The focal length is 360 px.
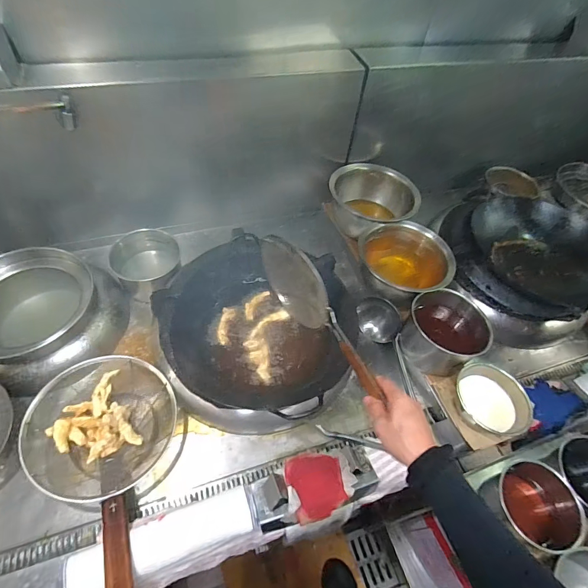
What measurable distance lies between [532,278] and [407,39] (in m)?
0.870

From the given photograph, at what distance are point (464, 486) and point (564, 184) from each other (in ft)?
4.355

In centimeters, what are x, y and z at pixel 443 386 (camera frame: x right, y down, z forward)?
(36.7, 22.8, 87.4)

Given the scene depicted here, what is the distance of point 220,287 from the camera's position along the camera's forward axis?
0.944 metres

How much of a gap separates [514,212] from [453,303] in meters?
0.443

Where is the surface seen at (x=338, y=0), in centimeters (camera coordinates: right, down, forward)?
(13.7, -90.9, 110.2)

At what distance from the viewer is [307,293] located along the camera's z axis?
2.604 feet

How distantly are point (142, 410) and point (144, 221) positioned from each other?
0.702 metres

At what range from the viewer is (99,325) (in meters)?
0.907

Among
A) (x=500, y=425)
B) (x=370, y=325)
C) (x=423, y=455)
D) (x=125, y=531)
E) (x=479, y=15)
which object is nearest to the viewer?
(x=423, y=455)

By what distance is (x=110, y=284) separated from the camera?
99.5 centimetres

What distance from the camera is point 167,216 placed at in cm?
130.6

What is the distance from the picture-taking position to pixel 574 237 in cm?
105.5

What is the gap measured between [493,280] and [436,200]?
74.8 cm

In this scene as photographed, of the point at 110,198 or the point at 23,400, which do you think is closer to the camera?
the point at 23,400

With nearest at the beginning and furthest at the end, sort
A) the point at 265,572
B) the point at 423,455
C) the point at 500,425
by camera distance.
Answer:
the point at 423,455 < the point at 500,425 < the point at 265,572

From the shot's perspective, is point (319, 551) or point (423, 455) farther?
point (319, 551)

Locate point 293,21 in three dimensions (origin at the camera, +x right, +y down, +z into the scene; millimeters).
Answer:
(-3, -892, 1163)

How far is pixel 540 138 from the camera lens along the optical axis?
51.51 inches

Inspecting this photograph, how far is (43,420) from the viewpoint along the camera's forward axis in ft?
2.641

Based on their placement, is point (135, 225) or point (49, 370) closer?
point (49, 370)

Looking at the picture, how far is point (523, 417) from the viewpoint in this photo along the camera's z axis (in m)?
0.807

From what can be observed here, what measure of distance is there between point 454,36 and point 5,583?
179.4cm
